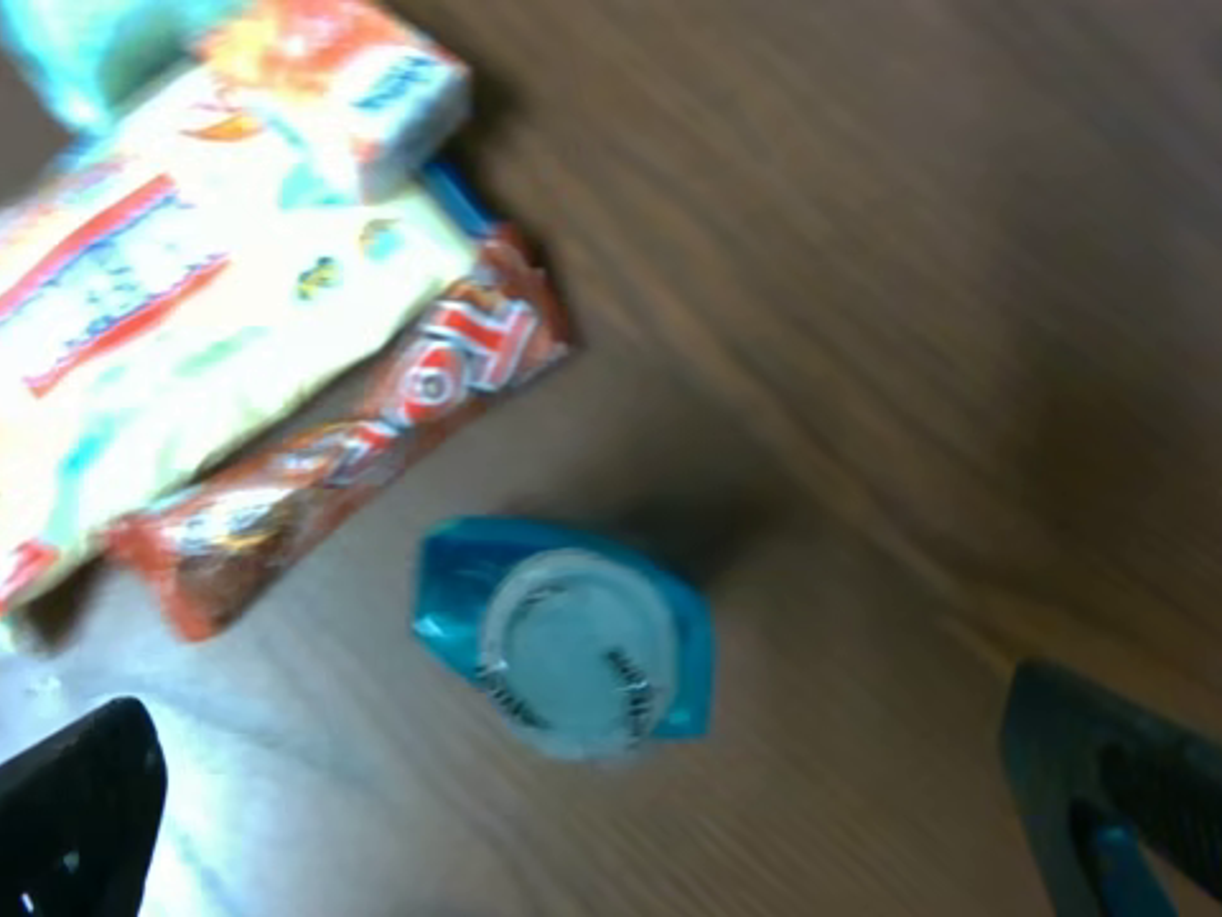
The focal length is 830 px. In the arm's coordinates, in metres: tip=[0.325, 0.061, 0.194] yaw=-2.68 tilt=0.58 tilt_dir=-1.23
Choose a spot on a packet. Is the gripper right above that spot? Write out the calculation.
Packet: pixel (207, 546)
Spot straight below the gripper: (534, 684)
Offset right in the image ≈ -0.102 m
Offset up in the image ≈ 0.029 m
Image right, in the arm's axes = (cos(yaw), sin(yaw)) = (cos(-2.68), sin(-2.68)) = (-0.895, -0.445)
Image up, in the arm's axes = (-sin(yaw), cos(yaw)) = (0.445, -0.895)
Move = offset right × image right + offset up × image up = -0.102 × (-0.895, -0.445) + 0.029 × (0.445, -0.895) = (0.104, 0.019) m
Target = tip + move = (0.325, 0.061) + (0.104, 0.019) = (0.429, 0.080) m
Length of the move = √(0.104² + 0.019²) = 0.106 m
Lined up (within 0.02 m)? 0.106 ≥ 0.02, so no
